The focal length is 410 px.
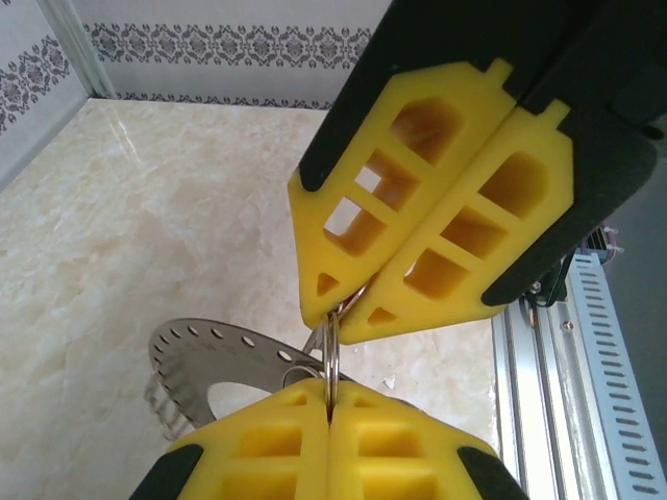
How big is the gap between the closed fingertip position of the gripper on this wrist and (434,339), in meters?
0.357

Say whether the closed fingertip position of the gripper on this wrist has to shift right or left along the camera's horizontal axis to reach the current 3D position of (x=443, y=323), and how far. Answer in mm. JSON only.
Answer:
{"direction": "right", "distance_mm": 25}

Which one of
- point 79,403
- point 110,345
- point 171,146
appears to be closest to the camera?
point 79,403

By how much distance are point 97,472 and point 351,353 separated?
25.7cm

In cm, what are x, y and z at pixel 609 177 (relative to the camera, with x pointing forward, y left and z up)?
(7.2, -5.0, 1.3)

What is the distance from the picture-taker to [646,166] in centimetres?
7.0

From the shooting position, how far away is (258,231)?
53.6 cm

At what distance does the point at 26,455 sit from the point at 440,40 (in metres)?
0.484

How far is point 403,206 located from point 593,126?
34mm

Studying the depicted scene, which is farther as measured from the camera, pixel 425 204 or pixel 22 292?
pixel 22 292

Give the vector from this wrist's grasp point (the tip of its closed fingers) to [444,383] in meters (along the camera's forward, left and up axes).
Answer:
(0.304, -0.114, -0.093)

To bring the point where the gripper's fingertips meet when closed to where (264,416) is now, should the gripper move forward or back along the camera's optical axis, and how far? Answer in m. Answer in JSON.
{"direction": "back", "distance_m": 0.019}

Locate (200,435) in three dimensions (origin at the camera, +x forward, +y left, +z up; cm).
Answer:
(6.8, 2.1, -3.0)

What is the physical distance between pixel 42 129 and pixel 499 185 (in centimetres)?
85.7

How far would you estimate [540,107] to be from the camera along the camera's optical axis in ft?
0.220

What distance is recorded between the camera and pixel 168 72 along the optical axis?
0.784 m

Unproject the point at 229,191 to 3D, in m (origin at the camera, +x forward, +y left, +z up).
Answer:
(0.588, 0.139, 0.089)

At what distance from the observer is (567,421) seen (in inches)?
14.54

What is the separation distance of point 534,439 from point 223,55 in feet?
2.440

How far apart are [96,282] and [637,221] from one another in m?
0.675

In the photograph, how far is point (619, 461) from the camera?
347mm

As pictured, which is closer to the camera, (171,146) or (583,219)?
(583,219)

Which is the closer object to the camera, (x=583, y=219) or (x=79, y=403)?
(x=583, y=219)

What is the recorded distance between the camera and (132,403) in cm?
40.2

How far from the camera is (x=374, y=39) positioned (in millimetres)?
66

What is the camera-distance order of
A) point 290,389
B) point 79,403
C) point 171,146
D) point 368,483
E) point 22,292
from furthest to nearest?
point 171,146 → point 22,292 → point 79,403 → point 290,389 → point 368,483

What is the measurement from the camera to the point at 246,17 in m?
0.677
